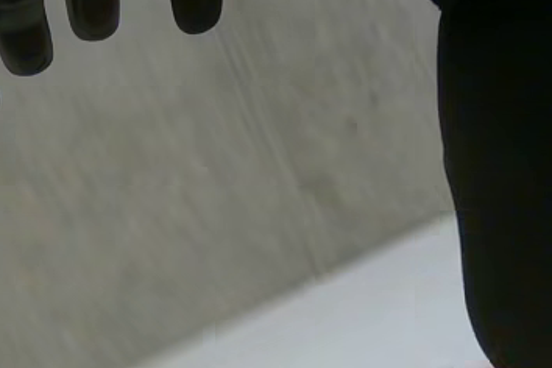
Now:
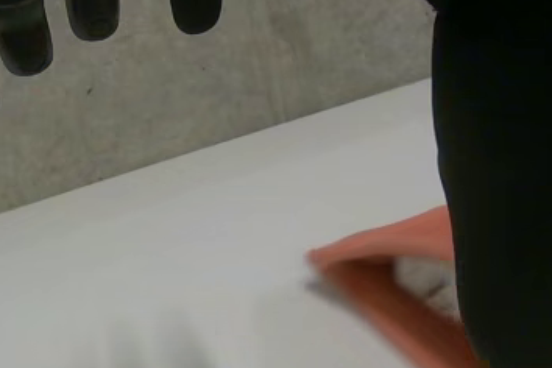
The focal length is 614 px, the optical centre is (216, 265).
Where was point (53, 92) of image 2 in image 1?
[92, 280]
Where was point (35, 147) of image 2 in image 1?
[77, 336]
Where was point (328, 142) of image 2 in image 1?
[379, 296]
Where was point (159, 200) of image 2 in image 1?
out of view
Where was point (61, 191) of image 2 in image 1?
out of view
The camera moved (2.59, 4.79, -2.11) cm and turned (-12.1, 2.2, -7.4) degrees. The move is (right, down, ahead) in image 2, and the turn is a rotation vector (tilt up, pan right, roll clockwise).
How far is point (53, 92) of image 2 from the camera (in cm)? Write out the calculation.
In image 1: (92, 280)
Lens distortion: small
Without the rotation = (92, 280) rotated by (12.1, -2.2, 7.4) degrees = (72, 131)
Disparity in y = 131 - 92 = 39 px
Pixels from centre = 131 - 265 = -134 px
Depth = (focal length * move down - pixels from centre * move ahead) / disparity = (614 * 4.79 - (-134) * (-2.11)) / 39 = (2941.06 - 282.74) / 39 = 2658.32 / 39 = 68.2 cm
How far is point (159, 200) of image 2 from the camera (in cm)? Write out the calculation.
In image 1: out of view, so can't triangulate
Depth by eye ~ 59.9 cm
